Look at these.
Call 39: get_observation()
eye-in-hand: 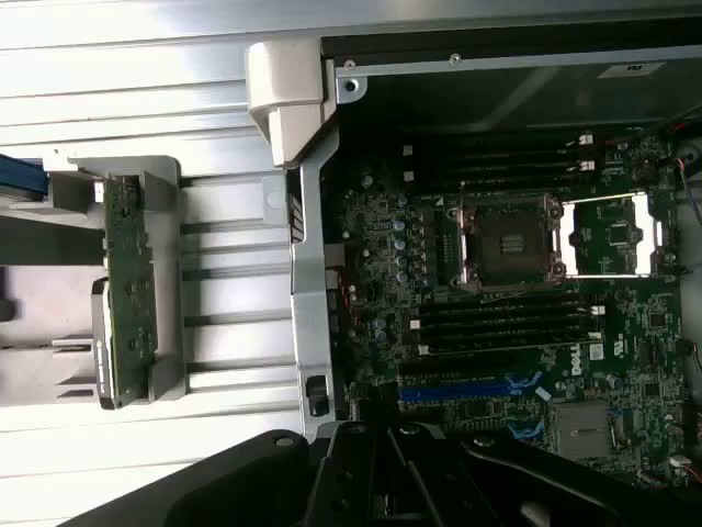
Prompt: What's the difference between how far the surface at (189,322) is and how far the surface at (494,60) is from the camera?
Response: 16.7 cm

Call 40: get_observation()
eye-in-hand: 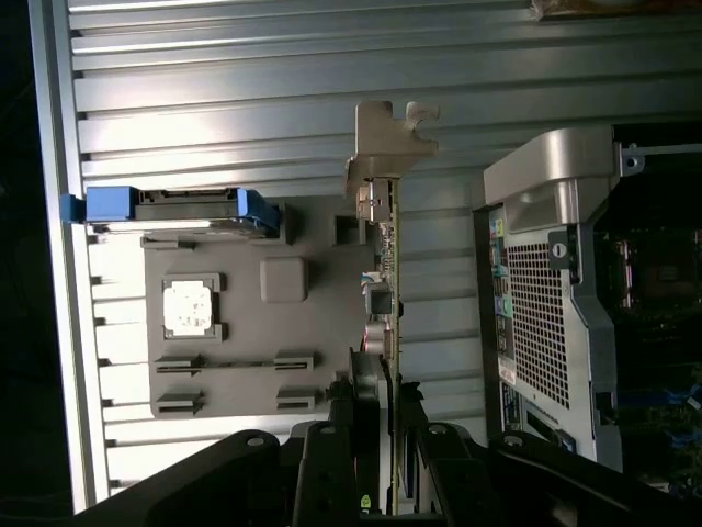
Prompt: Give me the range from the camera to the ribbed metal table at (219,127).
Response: 41.9 cm

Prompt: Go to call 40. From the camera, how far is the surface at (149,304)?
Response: 41.1 cm

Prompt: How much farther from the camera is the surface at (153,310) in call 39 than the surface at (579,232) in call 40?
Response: 8.0 cm

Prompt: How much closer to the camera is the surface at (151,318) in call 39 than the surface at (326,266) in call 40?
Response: 7.1 cm

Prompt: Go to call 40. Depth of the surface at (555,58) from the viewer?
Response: 41.9 cm

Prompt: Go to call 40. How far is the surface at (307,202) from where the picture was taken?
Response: 41.3 cm

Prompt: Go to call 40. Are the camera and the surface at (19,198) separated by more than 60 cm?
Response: yes

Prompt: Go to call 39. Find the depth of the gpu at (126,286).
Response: 30.4 cm

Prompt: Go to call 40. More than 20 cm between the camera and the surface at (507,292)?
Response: yes

